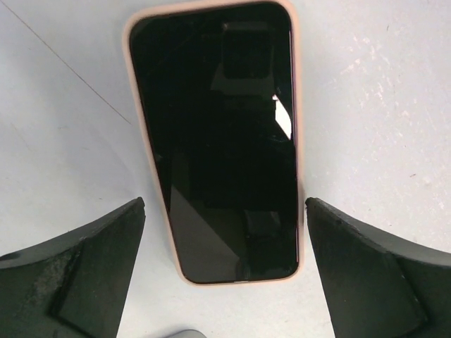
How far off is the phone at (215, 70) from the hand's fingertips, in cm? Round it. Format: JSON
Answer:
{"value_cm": 7}
